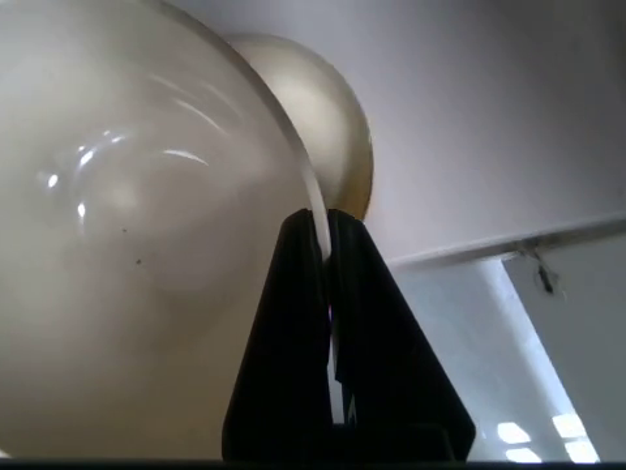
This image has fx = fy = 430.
### Estimate depth: point (437, 25). Tell me briefly.
Point (437, 25) sits about 268 mm away.

### Order point (596, 337) and point (562, 334) by distance to the camera: which is closest? Tell me briefly.
I'd say point (596, 337).

### Please compute the straight-line distance between point (437, 25) and point (596, 337). Tell me briefly.
My estimate is 260 mm.

